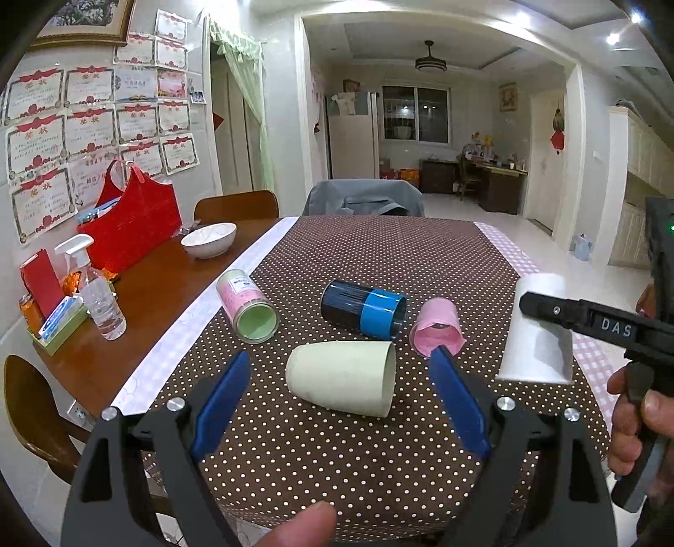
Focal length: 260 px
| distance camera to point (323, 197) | 1.042 meters |
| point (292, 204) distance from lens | 2.423 meters |
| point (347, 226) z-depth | 0.786 meters |
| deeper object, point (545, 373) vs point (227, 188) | Point (227, 188) |
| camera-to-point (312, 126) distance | 2.301 meters |
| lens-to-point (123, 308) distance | 0.460 meters |
